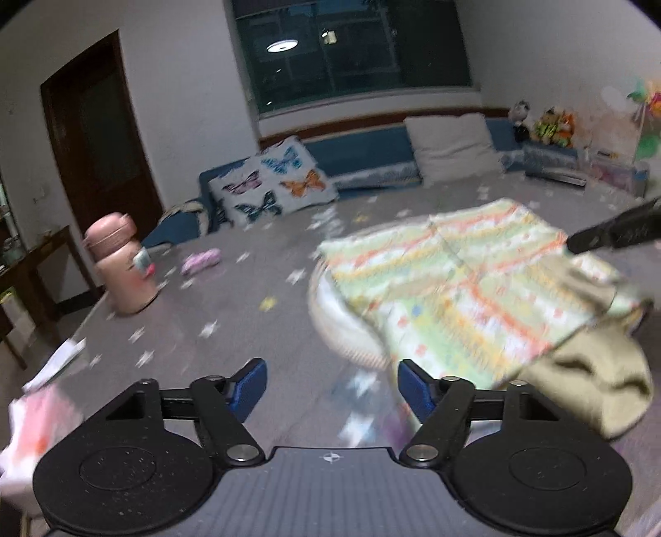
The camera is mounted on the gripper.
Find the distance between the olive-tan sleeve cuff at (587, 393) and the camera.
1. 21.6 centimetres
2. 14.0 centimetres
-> 2
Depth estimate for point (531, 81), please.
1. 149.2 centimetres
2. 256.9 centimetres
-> 1
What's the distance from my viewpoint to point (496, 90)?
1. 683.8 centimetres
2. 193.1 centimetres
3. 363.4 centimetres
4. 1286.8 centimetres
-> 2
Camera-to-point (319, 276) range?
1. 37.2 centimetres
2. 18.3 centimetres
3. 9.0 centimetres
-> 1
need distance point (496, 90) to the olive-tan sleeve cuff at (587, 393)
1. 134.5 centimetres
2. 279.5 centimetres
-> 2
